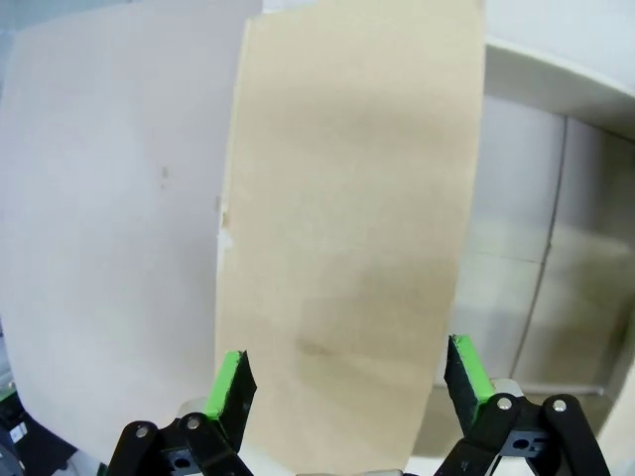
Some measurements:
Operator: Could you estimate how far pixel x=155, y=200 is from the camera? (in cm)
Robot: Around 30.2 cm.
Operator: Could you estimate how far pixel x=125, y=171 is from the camera? (in cm)
Robot: Around 30.2 cm.
Operator: Could you estimate how far pixel x=308, y=368 is from the camera? (in cm)
Robot: Around 15.9 cm.
Operator: Could you estimate how far pixel x=514, y=151 is from the camera? (in cm)
Robot: Around 24.9 cm.
